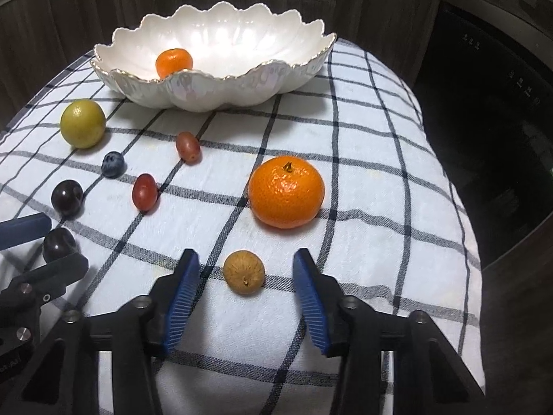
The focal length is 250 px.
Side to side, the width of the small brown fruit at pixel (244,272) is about 2.4cm.
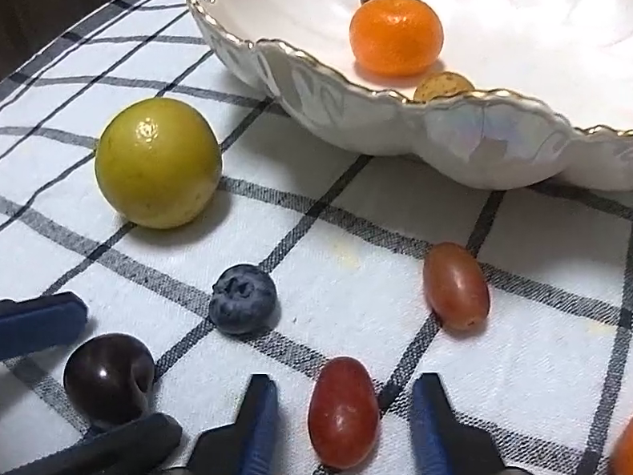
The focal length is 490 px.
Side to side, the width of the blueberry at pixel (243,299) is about 2.1cm.
